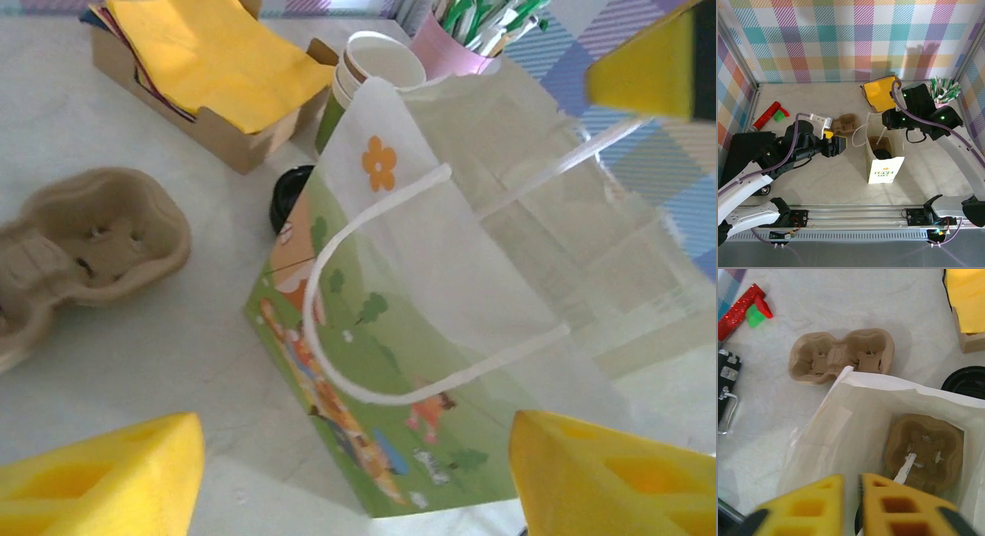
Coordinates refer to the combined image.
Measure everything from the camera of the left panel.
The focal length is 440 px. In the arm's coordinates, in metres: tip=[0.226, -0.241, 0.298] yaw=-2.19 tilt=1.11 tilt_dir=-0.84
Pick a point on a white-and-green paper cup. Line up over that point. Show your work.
White-and-green paper cup: pixel (375, 57)
Going straight down, the gripper lands at: (194, 532)
Error right in the image ≈ 0.079 m
Error up in the image ≈ 0.403 m
Image right, in the arm's axes = (cos(yaw), sin(yaw)) = (cos(-2.19), sin(-2.19)) = (-0.580, -0.814)
Image up, in the arm's axes = (-sin(yaw), cos(yaw)) = (0.814, -0.580)
Move = error right * image right + error up * image up = 0.079 * (-0.580, -0.814) + 0.403 * (0.814, -0.580) = (0.282, -0.298) m
Goal = tip + move = (0.226, -0.241) + (0.282, -0.298) = (0.508, -0.539) m
Distance to move = sqrt(0.282^2 + (-0.298)^2) = 0.410 m
Lined up to begin with (within 0.02 m)? 0.410 >= 0.02, so no
